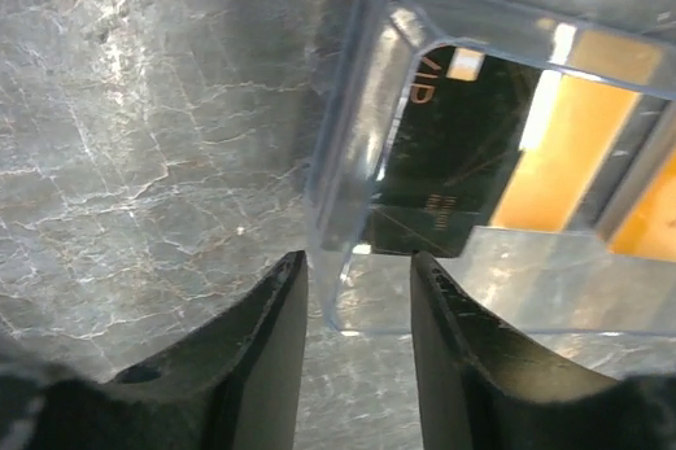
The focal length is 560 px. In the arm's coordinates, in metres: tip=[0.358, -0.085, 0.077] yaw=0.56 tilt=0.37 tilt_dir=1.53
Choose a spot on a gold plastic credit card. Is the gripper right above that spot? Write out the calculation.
Gold plastic credit card: pixel (580, 108)
Spot straight below the gripper: (319, 147)
Gap right in the image: about 0.097 m
Gap up in the image: about 0.010 m
Image right, in the arm's axes = (cos(yaw), sin(yaw)) = (cos(0.56), sin(0.56)) = (0.847, 0.531)
Image up, in the arm's axes = (-sin(yaw), cos(yaw)) = (-0.531, 0.847)
Move = gap right * image right + gap up * image up = 0.097 * (0.847, 0.531) + 0.010 * (-0.531, 0.847) = (0.077, 0.060) m
Target = tip + move = (0.358, -0.085) + (0.077, 0.060) = (0.435, -0.025) m
Distance to move = sqrt(0.077^2 + 0.060^2) = 0.098 m
Lined up (within 0.02 m)? 0.098 >= 0.02, so no
